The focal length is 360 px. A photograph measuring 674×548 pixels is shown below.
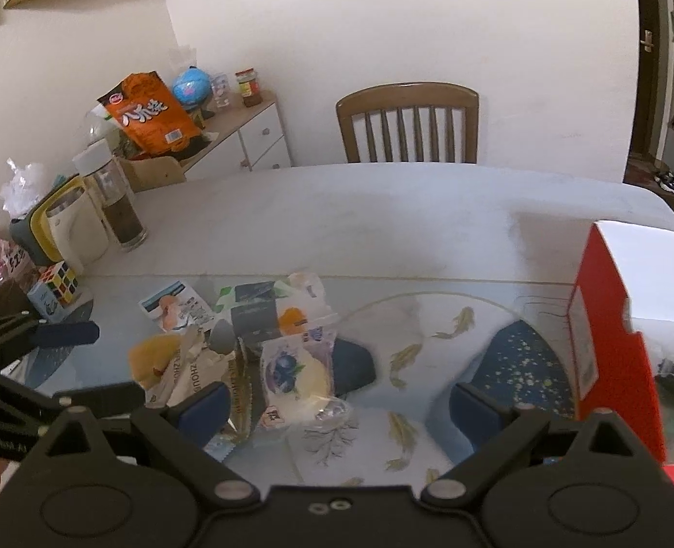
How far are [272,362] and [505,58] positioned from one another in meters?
1.158

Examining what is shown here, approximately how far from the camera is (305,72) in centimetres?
112.1

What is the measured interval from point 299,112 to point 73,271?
38.19 inches

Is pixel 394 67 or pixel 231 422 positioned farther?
pixel 394 67

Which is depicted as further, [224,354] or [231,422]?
[224,354]

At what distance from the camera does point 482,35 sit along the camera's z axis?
887mm

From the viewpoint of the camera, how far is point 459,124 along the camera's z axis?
1.097m

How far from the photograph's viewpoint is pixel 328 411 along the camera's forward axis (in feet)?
0.874

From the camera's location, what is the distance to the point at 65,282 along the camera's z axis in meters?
0.494

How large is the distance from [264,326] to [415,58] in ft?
3.491

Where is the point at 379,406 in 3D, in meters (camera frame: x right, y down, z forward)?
(0.035, 0.108, 0.281)

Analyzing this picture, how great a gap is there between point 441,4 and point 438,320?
1.052 meters

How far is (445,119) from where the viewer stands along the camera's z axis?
1092 mm

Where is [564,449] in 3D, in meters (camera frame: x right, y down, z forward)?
(0.055, 0.041, 0.066)

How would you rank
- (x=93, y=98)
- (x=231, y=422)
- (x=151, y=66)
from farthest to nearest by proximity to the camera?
1. (x=151, y=66)
2. (x=93, y=98)
3. (x=231, y=422)

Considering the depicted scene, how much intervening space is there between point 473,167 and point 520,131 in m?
0.709

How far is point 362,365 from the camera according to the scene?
12.44 inches

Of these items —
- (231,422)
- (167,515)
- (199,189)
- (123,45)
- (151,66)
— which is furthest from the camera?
(151,66)

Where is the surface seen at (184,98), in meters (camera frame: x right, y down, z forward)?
(-0.539, -0.633, 1.098)

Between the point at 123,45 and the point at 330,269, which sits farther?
the point at 123,45

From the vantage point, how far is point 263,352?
0.287m

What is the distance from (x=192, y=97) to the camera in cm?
110.8

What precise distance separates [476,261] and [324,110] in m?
1.012
